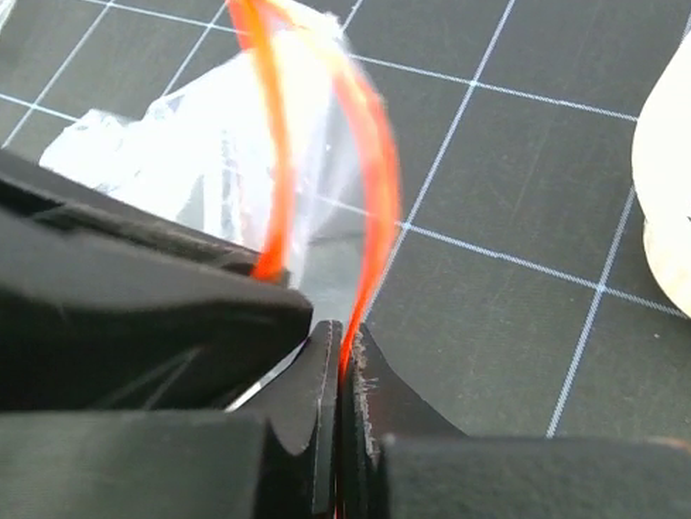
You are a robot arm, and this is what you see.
camera proximity point (98,324) vs point (577,242) ... Point (98,324)
camera proximity point (557,358) vs point (435,105) ... Point (557,358)
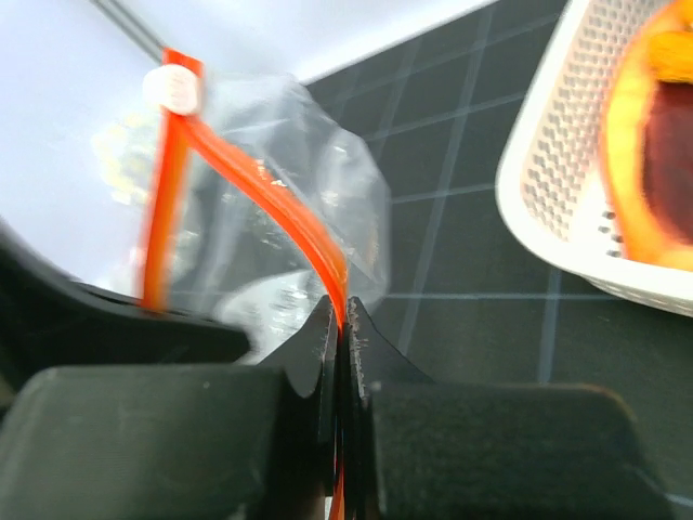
camera proximity point (392,130) vs point (388,332) ... Point (388,332)
camera proximity point (629,242) vs point (355,112) ... Point (629,242)
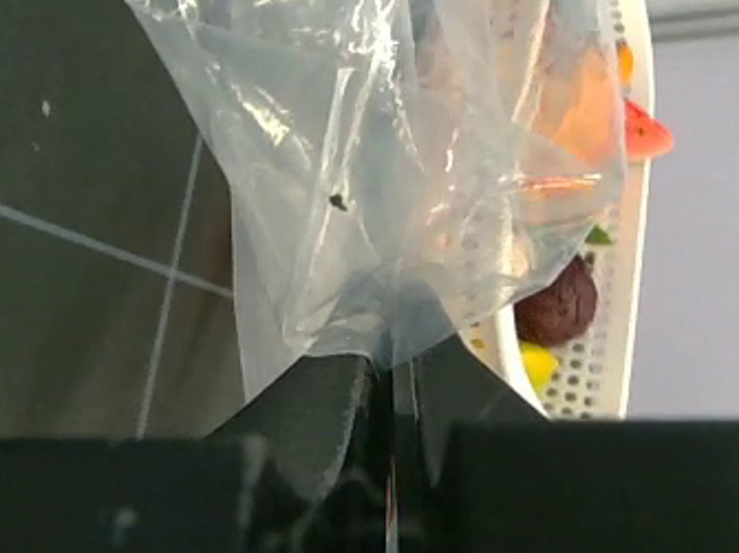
camera proximity point (98,501) vs point (680,124) ... Point (98,501)
camera proximity point (643,139) vs point (181,428) ... Point (181,428)
